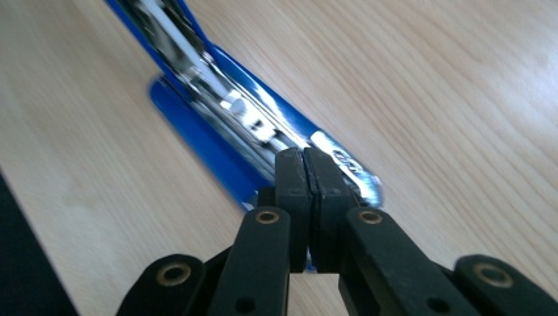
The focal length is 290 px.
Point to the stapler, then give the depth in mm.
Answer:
(217, 112), 141 mm

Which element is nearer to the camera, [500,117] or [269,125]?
[269,125]

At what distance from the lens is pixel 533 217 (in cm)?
14.8

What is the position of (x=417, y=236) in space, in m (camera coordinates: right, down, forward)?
(0.071, 0.040, 0.144)

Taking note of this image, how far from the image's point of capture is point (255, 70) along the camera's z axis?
169mm

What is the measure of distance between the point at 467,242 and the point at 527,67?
0.118 m

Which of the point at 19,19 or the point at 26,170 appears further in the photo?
the point at 19,19

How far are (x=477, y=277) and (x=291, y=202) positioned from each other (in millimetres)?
41

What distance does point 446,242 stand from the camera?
143mm

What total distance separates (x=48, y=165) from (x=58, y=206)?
0.024 meters

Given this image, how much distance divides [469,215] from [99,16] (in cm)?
24.4

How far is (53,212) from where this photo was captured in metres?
0.143

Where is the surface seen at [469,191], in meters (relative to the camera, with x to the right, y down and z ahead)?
(0.102, 0.018, 0.151)

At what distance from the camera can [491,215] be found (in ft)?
0.485

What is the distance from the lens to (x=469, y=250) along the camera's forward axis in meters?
0.143

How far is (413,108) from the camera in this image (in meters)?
0.165

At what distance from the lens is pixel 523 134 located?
162 millimetres
